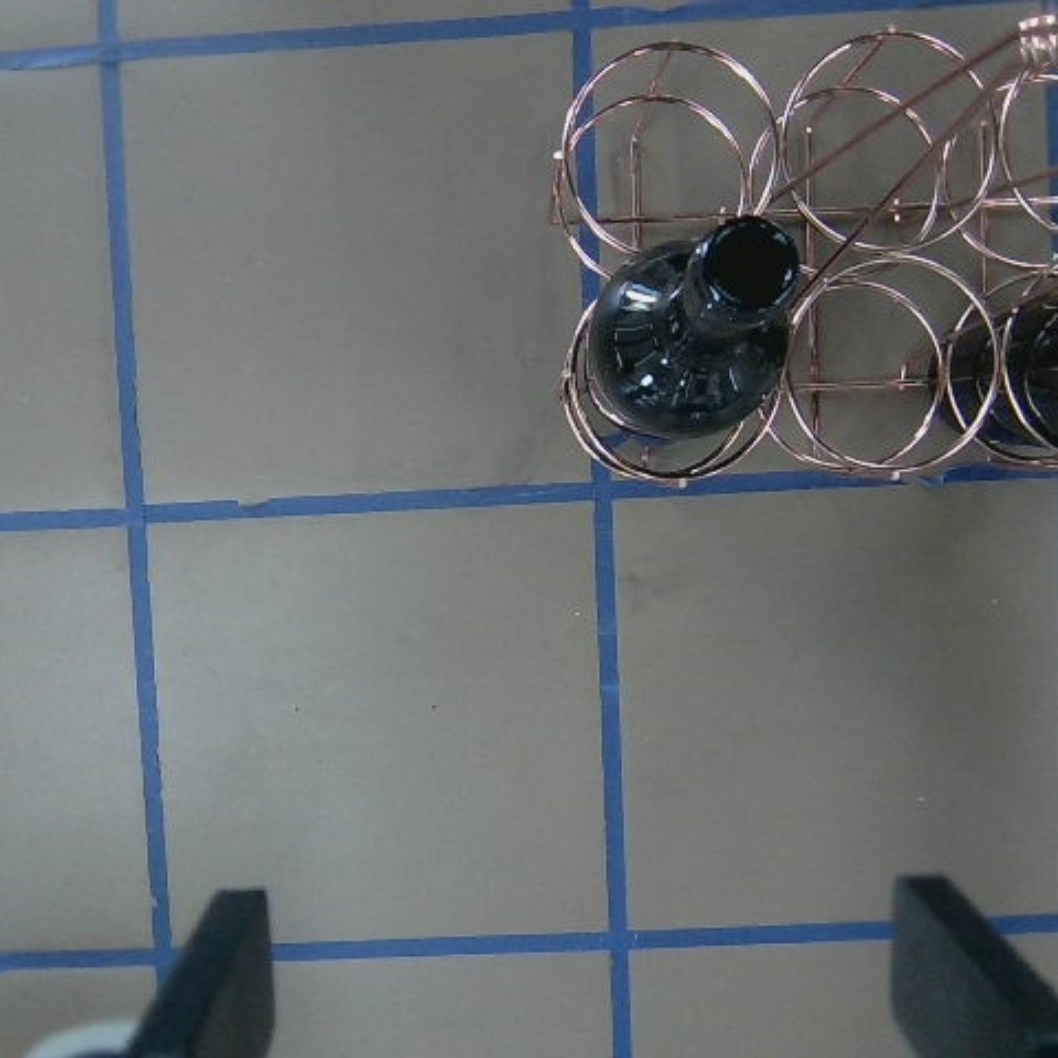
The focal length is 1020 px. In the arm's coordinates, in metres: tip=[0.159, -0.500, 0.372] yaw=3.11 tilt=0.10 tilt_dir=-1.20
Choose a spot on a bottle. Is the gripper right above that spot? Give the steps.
Bottle: at (710, 380)
Spot straight below the gripper: (553, 639)
Offset right in the image ≈ 0.054 m
Offset up in the image ≈ 0.108 m
Image right, in the arm's axes = (cos(yaw), sin(yaw)) = (cos(3.11), sin(3.11)) = (-1.000, 0.032)
Image up, in the arm's axes = (-sin(yaw), cos(yaw)) = (-0.032, -1.000)
Move = offset right × image right + offset up × image up = 0.054 × (-1.000, 0.032) + 0.108 × (-0.032, -1.000) = (-0.057, -0.106) m
Target = tip + move = (0.159, -0.500) + (-0.057, -0.106) = (0.102, -0.606) m
Distance to move = √((-0.057)² + (-0.106)²) = 0.120 m
Lined up (within 0.02 m)? 0.120 ≥ 0.02, so no
